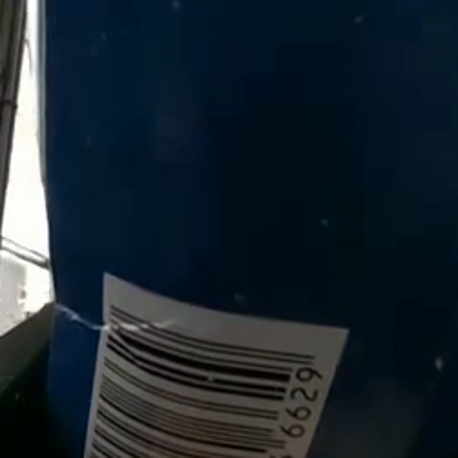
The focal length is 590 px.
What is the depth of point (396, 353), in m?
0.061
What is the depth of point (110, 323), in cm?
6.4
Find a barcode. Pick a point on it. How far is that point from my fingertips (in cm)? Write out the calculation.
Where the fingertips would meet: pixel (225, 332), depth ≈ 10.9 cm
Barcode: pixel (210, 384), depth ≈ 6.4 cm
Ahead = object depth − fingertip depth = 6.4 − 10.9 = -4.5 cm
Right of the fingertips ≈ -0.6 cm
Down from the fingertips ≈ -0.2 cm
Total distance = √(ahead² + right² + down²) = √((-4.5)² + (-0.6)² + (-0.2)²) = 4.5 cm
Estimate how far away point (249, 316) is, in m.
0.060
